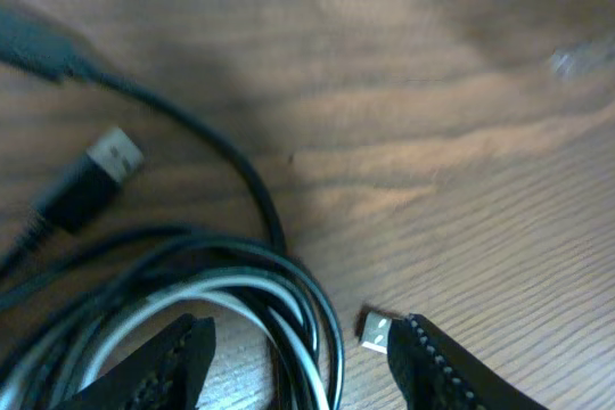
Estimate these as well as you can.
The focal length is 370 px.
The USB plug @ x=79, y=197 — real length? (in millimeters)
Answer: Around 35 mm, longest side.
